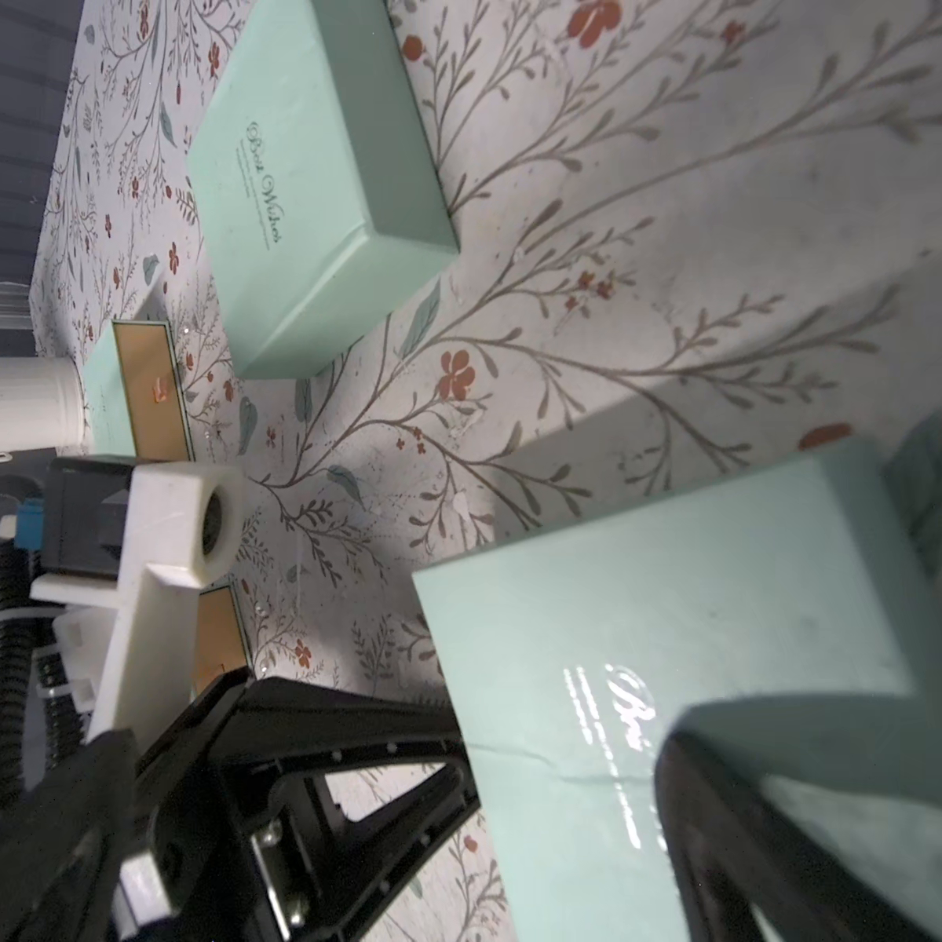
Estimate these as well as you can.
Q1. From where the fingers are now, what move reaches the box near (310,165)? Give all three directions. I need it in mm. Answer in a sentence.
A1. 28 millimeters to the left, 91 millimeters up and 112 millimeters forward to get there.

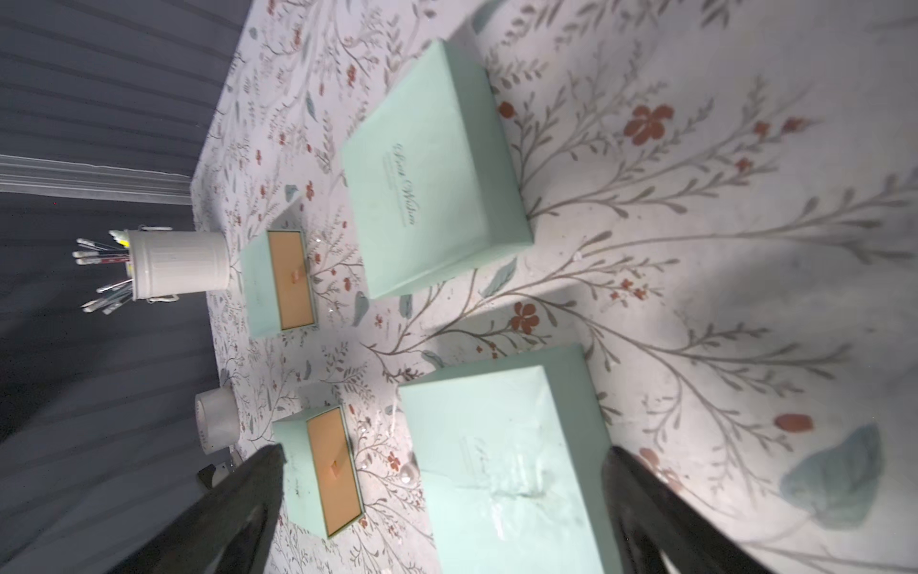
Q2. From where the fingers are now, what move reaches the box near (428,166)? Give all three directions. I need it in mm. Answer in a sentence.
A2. 9 millimeters to the left, 66 millimeters up and 94 millimeters forward to get there.

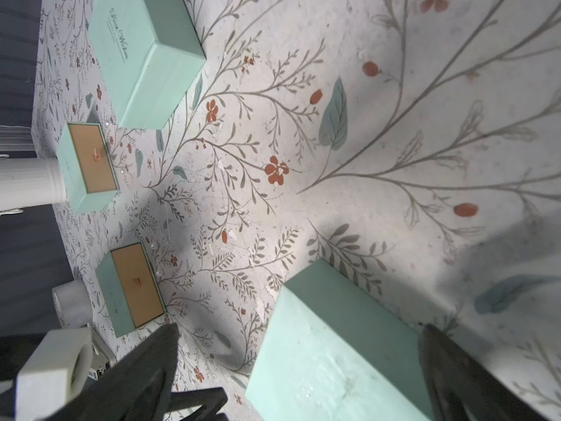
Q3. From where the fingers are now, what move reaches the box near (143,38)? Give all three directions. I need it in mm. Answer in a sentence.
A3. 107 millimeters to the left, 106 millimeters up and 128 millimeters forward to get there.

